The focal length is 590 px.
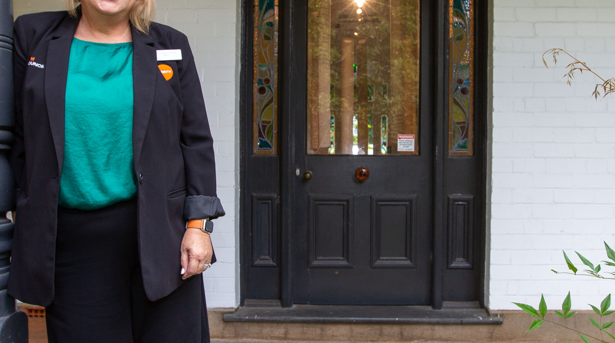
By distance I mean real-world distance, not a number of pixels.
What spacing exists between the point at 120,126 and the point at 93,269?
0.43 m

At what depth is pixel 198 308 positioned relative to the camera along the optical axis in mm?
1945

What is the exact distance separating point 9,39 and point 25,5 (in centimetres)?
273

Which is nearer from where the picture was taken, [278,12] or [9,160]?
[9,160]

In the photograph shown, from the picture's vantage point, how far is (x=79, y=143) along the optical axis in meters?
1.75

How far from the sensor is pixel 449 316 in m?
3.91

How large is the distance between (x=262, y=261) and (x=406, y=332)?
1.14 m

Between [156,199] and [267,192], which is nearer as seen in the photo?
[156,199]

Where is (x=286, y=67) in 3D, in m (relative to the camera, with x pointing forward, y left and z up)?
(4.20, 0.14, 0.71)

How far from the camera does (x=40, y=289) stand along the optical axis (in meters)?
1.74

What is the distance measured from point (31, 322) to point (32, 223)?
2.82 meters

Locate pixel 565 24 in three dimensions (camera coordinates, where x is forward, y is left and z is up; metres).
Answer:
(3.91, -1.69, 0.96)

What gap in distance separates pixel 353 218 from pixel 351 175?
0.31 meters

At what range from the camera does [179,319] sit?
1862 millimetres

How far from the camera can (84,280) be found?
179cm

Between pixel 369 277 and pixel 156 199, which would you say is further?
pixel 369 277

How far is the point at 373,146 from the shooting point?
14.0 ft

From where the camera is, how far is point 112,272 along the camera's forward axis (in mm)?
1810

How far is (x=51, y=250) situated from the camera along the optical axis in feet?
5.68

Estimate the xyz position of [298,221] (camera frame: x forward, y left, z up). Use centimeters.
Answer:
(426, 6, -37)

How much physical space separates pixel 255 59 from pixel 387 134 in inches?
41.9
